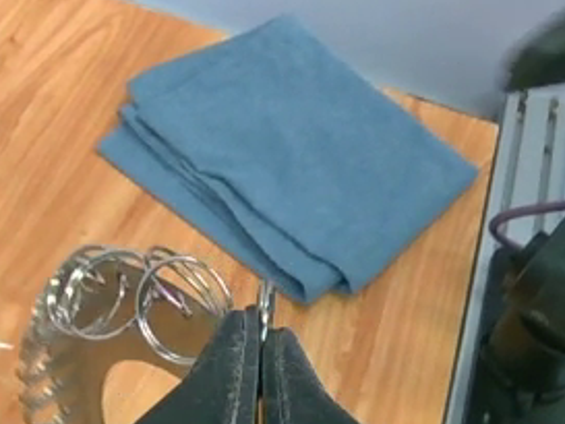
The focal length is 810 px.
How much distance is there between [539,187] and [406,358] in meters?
0.23

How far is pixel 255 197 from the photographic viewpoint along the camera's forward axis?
61.0 centimetres

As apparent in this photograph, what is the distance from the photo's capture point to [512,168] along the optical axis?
71.4 centimetres

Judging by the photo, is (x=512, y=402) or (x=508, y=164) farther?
(x=508, y=164)

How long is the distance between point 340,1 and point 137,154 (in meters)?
0.27

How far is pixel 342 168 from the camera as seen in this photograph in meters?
0.65

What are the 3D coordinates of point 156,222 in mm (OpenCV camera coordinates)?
(-95, 8, 604)

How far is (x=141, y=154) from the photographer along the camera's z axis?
63.7cm

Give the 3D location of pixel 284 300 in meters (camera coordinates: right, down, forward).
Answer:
(0.001, 0.064, 0.578)

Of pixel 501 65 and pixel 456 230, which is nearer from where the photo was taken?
pixel 456 230

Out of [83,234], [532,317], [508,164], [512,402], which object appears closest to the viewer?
[532,317]

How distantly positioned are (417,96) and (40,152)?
1.135ft

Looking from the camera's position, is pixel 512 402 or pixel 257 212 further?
pixel 257 212

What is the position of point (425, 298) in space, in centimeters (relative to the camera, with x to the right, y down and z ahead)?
(10.6, 6.5, 60.3)

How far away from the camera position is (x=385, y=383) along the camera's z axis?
1.804 feet

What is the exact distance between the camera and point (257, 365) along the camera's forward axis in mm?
115

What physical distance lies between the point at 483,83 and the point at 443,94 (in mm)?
40

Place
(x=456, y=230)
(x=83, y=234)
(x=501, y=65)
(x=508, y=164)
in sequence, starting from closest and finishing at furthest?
(x=83, y=234) → (x=456, y=230) → (x=508, y=164) → (x=501, y=65)

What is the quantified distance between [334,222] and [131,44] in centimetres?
26.5

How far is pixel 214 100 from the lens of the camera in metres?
0.67

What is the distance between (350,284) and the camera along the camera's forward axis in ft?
1.88

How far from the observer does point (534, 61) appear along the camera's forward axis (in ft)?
0.46

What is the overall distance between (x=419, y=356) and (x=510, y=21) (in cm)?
34.0
